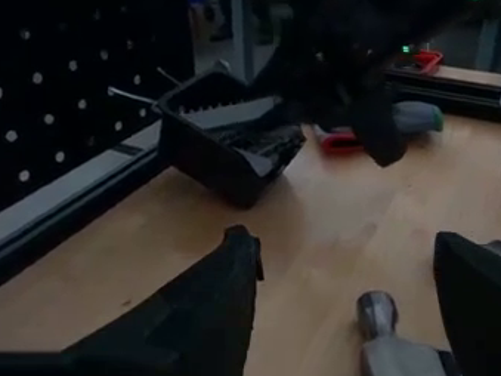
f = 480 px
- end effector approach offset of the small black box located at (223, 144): 274 mm
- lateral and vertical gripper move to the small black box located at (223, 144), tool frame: left: 73 mm, then down: 55 mm
